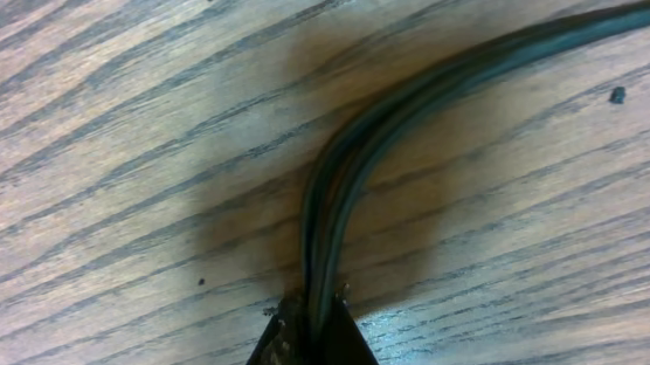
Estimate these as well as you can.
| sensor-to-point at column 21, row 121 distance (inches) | 3 |
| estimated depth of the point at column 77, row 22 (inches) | 3 |
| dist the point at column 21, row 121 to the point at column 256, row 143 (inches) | 2 |
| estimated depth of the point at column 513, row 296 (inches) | 4 |
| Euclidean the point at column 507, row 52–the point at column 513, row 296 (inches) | 2 |
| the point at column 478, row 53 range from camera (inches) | 3 |
